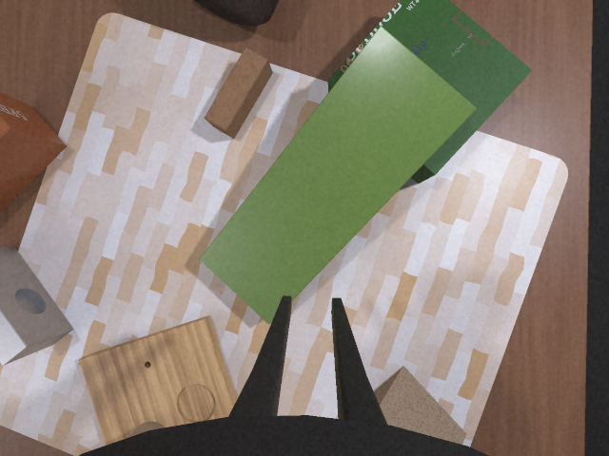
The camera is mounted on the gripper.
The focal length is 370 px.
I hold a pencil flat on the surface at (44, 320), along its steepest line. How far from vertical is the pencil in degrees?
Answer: 0
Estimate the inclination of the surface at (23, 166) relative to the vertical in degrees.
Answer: 0
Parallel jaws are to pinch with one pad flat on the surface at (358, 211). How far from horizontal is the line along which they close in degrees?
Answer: 72
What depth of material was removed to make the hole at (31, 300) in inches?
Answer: 0.2
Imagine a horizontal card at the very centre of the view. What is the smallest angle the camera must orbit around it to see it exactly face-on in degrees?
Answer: 4
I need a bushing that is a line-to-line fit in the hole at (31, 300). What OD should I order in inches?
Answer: 0.9
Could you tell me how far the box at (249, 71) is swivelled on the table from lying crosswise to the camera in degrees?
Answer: 59
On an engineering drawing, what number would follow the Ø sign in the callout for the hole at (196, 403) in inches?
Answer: 1.2
